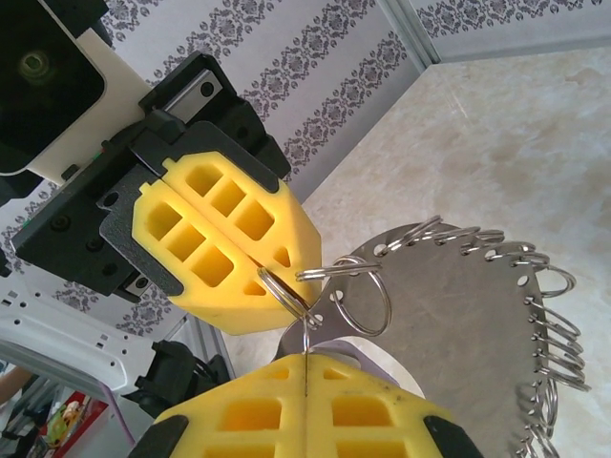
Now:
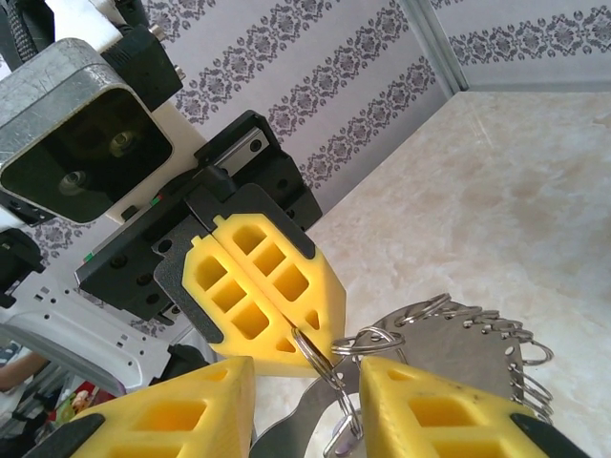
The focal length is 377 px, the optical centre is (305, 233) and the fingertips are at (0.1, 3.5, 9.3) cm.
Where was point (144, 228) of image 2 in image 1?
[85, 183]
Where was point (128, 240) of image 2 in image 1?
[68, 199]
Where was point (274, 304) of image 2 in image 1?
[237, 246]
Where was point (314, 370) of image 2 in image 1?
[288, 312]
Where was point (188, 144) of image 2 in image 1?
[128, 88]
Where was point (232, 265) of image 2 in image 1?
[187, 209]
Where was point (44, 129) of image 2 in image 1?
out of view
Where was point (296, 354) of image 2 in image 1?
[266, 297]
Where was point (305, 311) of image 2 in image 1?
[272, 249]
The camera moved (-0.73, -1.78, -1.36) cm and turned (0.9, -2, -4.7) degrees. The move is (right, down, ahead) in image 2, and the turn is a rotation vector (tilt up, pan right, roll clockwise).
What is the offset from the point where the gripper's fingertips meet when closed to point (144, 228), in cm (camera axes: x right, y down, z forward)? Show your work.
Same point in image 1: (85, 183)
Lens distortion: small
With the camera's turn undone = (85, 183) rotated by (-0.9, 2, 4.7) degrees = (107, 173)
Parallax in y = 173 − 228 = -55 px
Pixels from centre = 173 − 233 = -60 px
Depth = (focal length × move down − pixels from centre × move ahead) ÷ parallax = (377 × (-1.78) − (-60) × (-1.36)) ÷ (-55) = (-671.06 − 81.6) ÷ (-55) = -752.66 ÷ (-55) = 13.7 cm
Right of the camera = (x − centre x) × depth ÷ focal length = (144 − 305) × 13.7 ÷ 377 = -5.9 cm
Down from the camera = (y − centre y) × depth ÷ focal length = (228 − 233) × 13.7 ÷ 377 = -0.2 cm
Offset = (right, down, depth) − fingertips = (-5.9, -0.2, 13.7) − (0.1, 3.5, 9.3) = (-6.0, -3.7, 4.4) cm
Is that point where the fingertips would close? no
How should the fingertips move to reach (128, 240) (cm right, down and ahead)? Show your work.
Same point in image 1: (68, 199)
Lens distortion: small
With the camera's turn undone = (68, 199) rotated by (-0.9, 2, 4.7) degrees = (90, 187)
Parallax in y = 187 − 240 = -53 px
Pixels from centre = 187 − 233 = -46 px
Depth = (focal length × move down − pixels from centre × move ahead) ÷ parallax = (377 × (-1.78) − (-46) × (-1.36)) ÷ (-53) = (-671.06 − 62.56) ÷ (-53) = -733.62 ÷ (-53) = 13.8 cm
Right of the camera = (x − centre x) × depth ÷ focal length = (128 − 305) × 13.8 ÷ 377 = -6.5 cm
Down from the camera = (y − centre y) × depth ÷ focal length = (240 − 233) × 13.8 ÷ 377 = 0.3 cm
Offset = (right, down, depth) − fingertips = (-6.5, 0.3, 13.8) − (0.1, 3.5, 9.3) = (-6.6, -3.2, 4.5) cm
Is that point where the fingertips would close? no
